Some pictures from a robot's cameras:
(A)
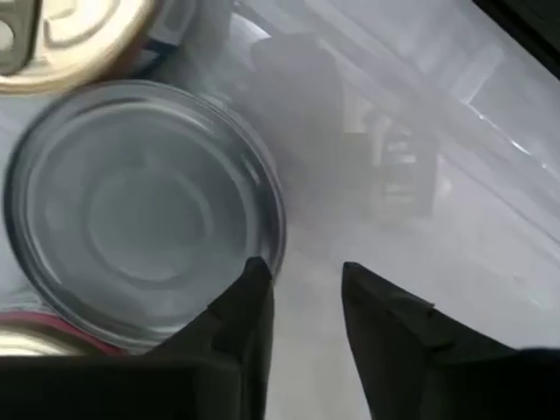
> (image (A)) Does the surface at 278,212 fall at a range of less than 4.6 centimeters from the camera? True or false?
false
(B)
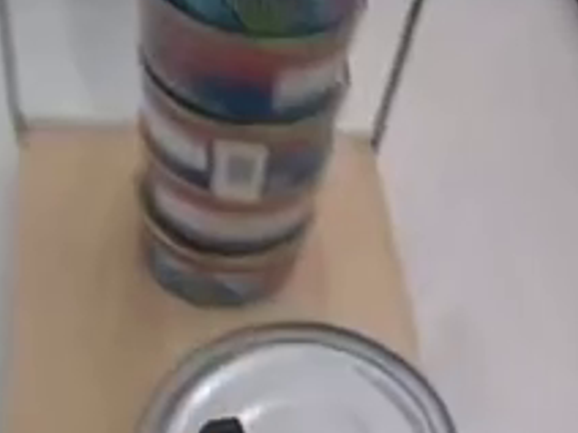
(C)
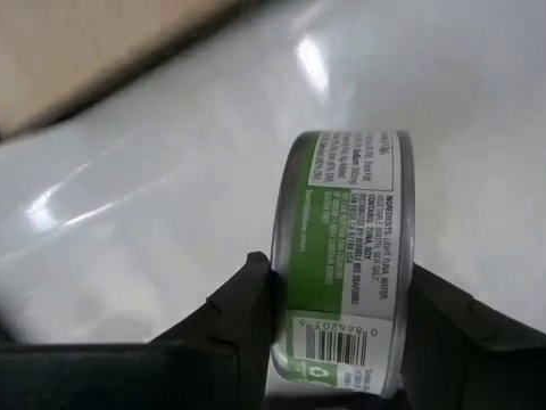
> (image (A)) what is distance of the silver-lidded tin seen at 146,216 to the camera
10.5 centimeters
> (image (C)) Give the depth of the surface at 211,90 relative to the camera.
21.9 centimeters
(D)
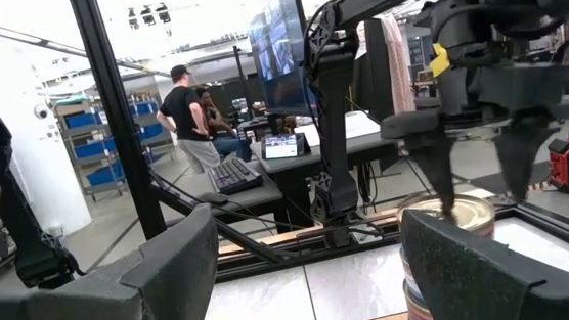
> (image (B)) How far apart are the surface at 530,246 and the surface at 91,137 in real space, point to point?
27.7 centimeters
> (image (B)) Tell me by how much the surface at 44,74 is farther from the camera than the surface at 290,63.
26.4 centimeters
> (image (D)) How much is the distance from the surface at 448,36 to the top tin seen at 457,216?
17.6 centimeters
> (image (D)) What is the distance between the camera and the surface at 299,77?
99.8 centimeters
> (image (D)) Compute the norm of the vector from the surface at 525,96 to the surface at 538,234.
46.6 centimeters
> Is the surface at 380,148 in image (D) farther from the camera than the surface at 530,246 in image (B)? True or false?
true
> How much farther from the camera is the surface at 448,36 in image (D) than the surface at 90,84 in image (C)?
13.8 centimeters
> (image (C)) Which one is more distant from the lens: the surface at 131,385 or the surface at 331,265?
the surface at 331,265
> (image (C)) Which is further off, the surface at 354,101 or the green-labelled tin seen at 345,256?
the surface at 354,101
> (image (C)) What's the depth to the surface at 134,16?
16.5 centimeters
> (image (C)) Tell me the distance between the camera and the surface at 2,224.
34.0 centimeters
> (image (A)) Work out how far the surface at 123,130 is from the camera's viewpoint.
9.5 centimeters
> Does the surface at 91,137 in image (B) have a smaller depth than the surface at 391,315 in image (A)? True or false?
false
